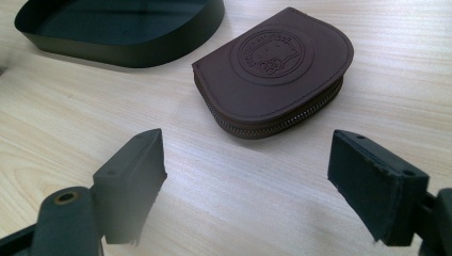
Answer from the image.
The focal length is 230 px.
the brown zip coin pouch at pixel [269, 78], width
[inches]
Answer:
Roughly 4.3 in
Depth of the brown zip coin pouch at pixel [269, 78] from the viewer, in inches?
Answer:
Roughly 6.2 in
